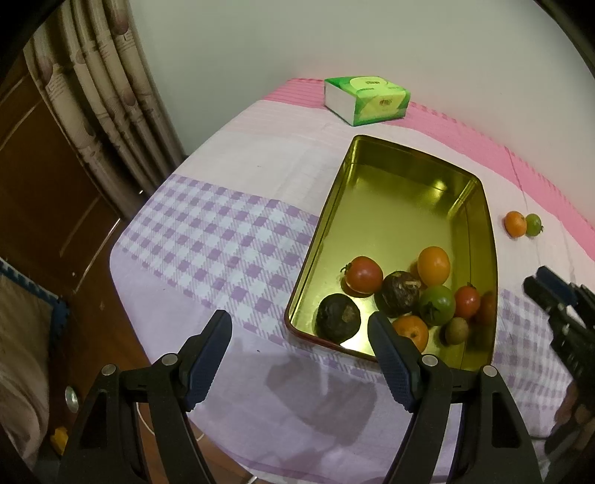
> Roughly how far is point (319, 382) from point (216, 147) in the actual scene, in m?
Approximately 0.349 metres.
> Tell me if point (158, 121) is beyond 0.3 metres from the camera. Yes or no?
Yes.
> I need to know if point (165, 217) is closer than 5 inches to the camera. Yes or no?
No.
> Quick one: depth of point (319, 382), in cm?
Close to 16.9 centimetres.
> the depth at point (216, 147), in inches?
I'd estimate 12.7 inches.
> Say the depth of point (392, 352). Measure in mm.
80 millimetres from the camera.
